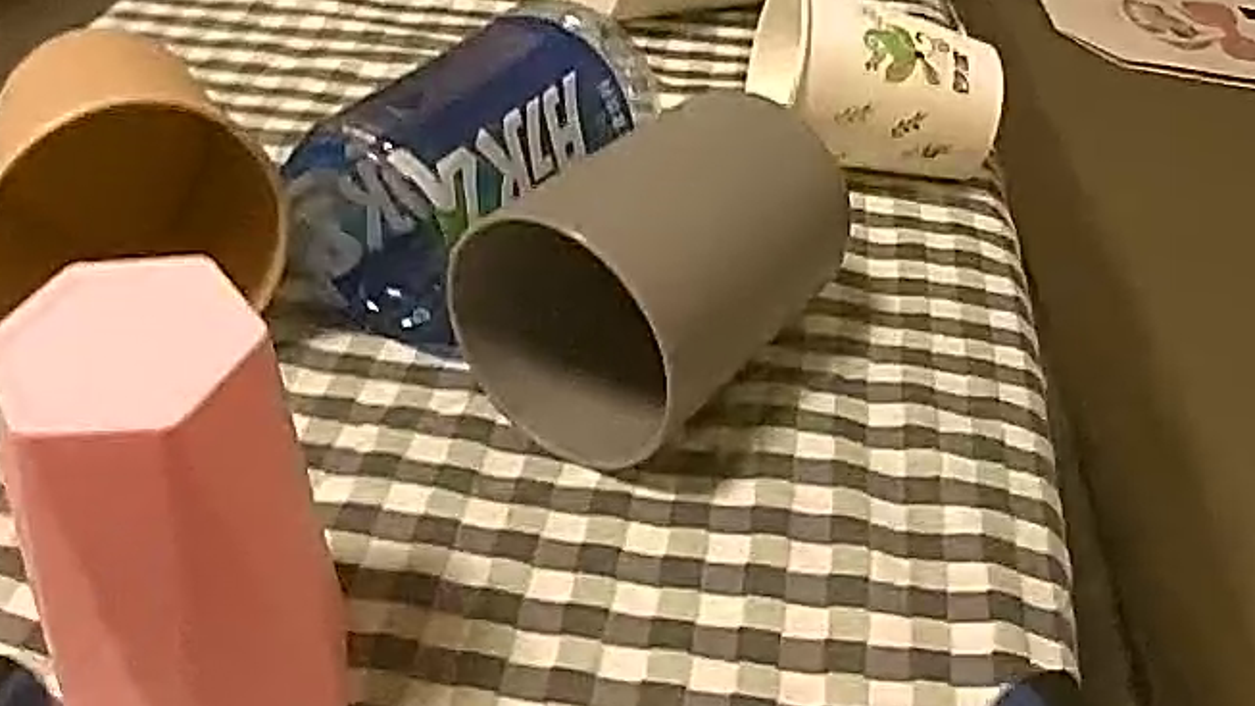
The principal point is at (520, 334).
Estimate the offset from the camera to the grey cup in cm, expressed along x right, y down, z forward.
(4.2, -2.1, 28.2)
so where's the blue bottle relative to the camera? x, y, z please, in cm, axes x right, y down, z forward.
(0.5, -7.1, 33.7)
